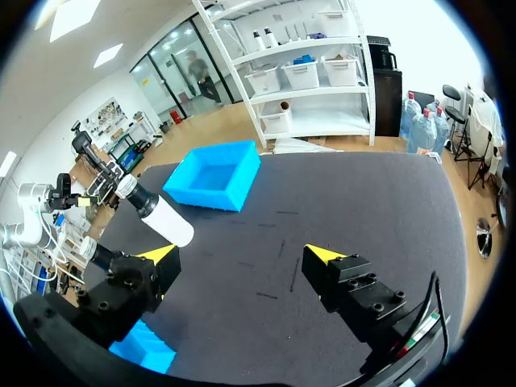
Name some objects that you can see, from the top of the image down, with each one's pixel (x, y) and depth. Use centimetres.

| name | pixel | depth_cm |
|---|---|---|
| white storage bin | [340, 72] | 90.0 |
| white storage bin | [303, 76] | 105.1 |
| white storage bin | [266, 81] | 124.2 |
| white metal shelf | [324, 89] | 105.6 |
| white storage bin | [276, 120] | 149.4 |
| white metal shelf | [305, 123] | 153.8 |
| blue plastic bin | [222, 176] | 47.6 |
| white bottle | [153, 210] | 27.9 |

